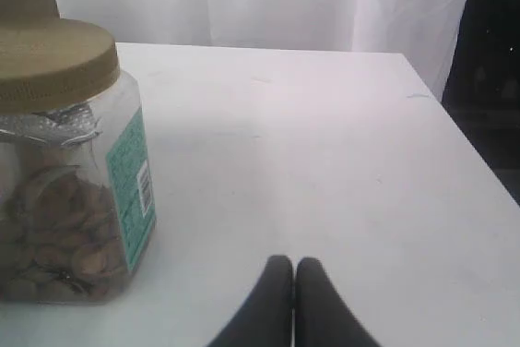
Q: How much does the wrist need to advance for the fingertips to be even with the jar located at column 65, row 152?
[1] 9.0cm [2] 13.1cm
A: 2
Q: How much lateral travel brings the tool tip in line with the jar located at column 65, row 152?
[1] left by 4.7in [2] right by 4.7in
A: 1
